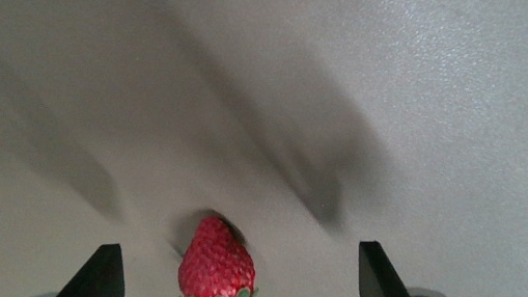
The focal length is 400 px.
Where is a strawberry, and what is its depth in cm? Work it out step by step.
Pixel: (216, 272)
Endpoints: (179, 268), (252, 264)
Size in the image = √((252 - 179)² + (268 - 264)²) = 73 px
True size ≈ 2.8 cm
Depth = focal length · true size / size in the image = 400 · 2.8 / 73 = 15.3 cm
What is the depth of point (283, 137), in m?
0.151
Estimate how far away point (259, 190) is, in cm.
16.0
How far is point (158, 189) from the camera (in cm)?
16.2
